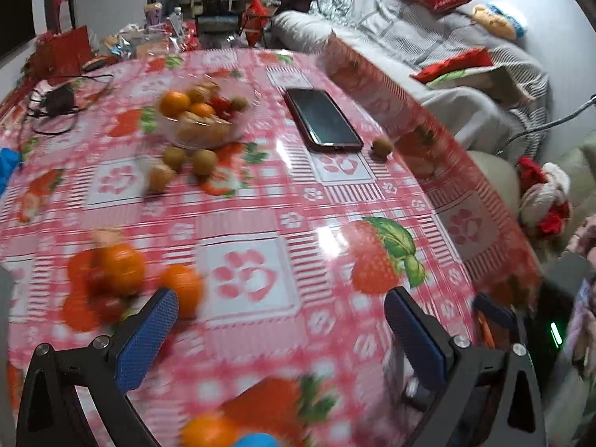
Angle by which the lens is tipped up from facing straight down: 36°
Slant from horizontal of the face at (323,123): 1°
